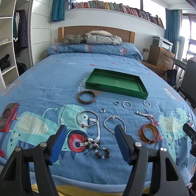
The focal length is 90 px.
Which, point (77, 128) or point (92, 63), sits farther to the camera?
point (92, 63)

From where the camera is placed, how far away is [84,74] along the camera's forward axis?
1.869 ft

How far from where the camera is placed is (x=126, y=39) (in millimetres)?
1577

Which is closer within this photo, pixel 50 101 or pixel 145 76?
pixel 50 101

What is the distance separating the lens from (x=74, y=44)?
1.236m

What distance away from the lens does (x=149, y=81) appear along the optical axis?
61.7 centimetres

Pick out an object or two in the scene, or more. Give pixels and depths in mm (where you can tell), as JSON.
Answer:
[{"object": "empty green tray", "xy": [143, 93], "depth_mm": 390}, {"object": "silver bangle", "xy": [88, 119]}, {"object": "red phone", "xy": [7, 117]}, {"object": "amber bangle", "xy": [150, 133]}, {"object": "silver bead chain", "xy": [114, 123]}, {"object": "bead bracelet", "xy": [96, 147]}]

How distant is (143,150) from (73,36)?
1.593 meters

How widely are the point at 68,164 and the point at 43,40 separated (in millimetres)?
1944

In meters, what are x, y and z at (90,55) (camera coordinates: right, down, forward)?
(-0.093, -0.566, 1.132)

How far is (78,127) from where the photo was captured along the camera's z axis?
0.878 ft

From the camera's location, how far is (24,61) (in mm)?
1109

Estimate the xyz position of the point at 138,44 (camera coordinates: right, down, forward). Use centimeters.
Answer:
(92.6, -117.8, 167.5)

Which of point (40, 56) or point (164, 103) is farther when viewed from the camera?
point (40, 56)

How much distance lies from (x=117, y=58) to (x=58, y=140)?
120.0 centimetres

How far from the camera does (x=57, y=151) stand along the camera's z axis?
7.2cm

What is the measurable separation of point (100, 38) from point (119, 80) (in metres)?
1.056

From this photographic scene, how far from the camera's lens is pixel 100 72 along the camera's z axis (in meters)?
0.592
